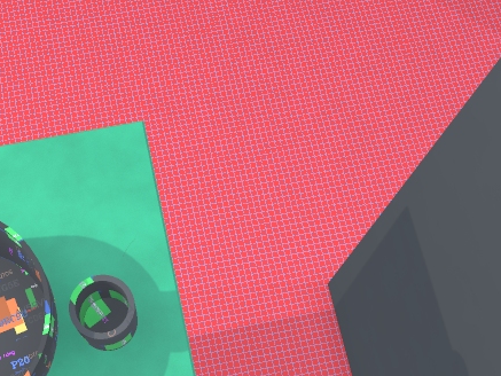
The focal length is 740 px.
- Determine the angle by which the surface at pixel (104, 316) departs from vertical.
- 90 degrees
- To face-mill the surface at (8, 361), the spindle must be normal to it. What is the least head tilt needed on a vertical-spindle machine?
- 0 degrees
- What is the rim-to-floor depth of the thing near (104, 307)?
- 5.0 centimetres
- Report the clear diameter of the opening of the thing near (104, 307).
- 3.9 centimetres
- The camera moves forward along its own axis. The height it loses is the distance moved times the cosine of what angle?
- 23 degrees
